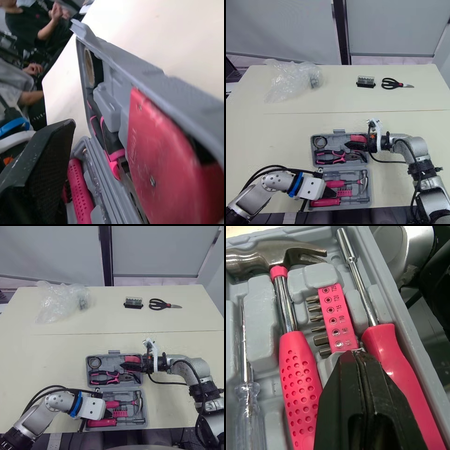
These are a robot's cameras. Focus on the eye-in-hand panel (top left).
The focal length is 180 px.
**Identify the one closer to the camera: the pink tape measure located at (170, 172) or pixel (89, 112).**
The pink tape measure located at (170, 172).

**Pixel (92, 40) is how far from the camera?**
0.114 m.

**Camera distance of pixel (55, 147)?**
0.073 m.

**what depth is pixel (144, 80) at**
0.074 m.

